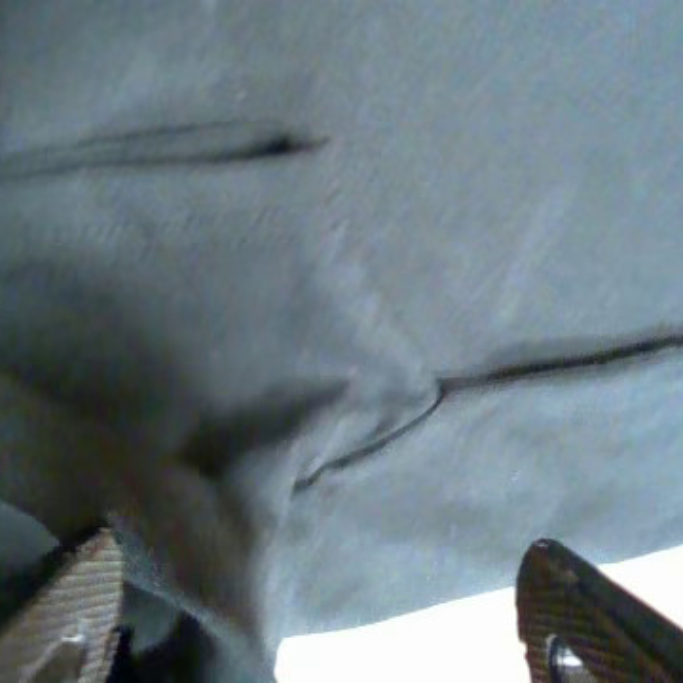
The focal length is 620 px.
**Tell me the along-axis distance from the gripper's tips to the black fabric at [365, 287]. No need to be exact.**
About 3 inches.

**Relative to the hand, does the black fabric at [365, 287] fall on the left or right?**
Right.

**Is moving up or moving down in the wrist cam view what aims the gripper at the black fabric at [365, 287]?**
Up.

